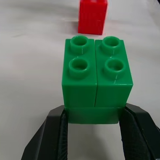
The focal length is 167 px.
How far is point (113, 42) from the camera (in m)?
0.090
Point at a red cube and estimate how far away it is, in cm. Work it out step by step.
Pixel: (92, 16)
Edges: (78, 15), (105, 17)
Size in the image = sqrt((105 - 78)^2 + (17 - 15)^2) = 27 px
Actual size: about 3.0 cm
Distance = focal length * actual size / size in the image = 167 * 3.0 / 27 = 18.6 cm
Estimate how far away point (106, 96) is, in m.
0.083
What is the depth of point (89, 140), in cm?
10.9
